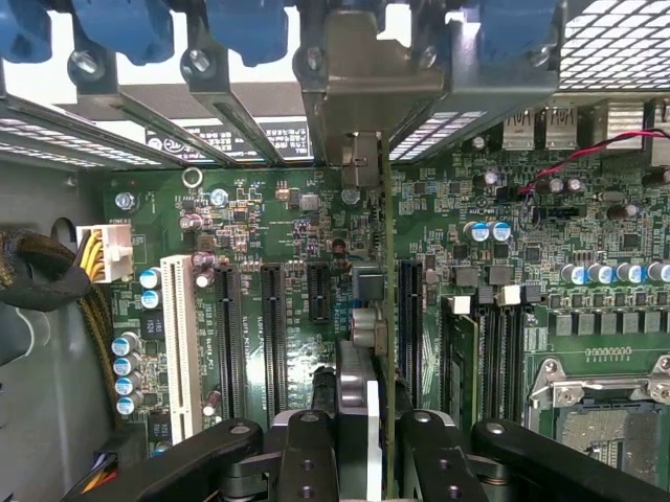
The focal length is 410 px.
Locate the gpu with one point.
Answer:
(384,271)

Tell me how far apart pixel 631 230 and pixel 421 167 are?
10.2 centimetres

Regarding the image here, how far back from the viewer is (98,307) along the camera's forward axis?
0.178 m

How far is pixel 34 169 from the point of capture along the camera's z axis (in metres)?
0.148

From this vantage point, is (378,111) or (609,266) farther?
(609,266)

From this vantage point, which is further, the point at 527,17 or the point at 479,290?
the point at 479,290

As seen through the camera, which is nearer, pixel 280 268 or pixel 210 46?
pixel 210 46

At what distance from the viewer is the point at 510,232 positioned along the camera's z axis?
0.178 metres

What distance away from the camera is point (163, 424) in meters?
0.187

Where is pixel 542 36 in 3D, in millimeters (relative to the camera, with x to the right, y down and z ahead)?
(34, -35, 65)

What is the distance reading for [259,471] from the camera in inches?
3.56

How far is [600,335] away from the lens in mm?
191

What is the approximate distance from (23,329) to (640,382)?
25.6 centimetres

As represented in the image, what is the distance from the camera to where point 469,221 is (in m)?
0.186

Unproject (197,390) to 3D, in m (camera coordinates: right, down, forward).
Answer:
(-0.061, 0.061, 0.184)

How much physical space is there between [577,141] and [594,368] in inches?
4.16

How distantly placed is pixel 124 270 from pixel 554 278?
0.192 meters

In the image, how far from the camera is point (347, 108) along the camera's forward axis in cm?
8.6

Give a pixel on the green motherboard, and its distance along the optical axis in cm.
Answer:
(282, 210), 18.3 cm
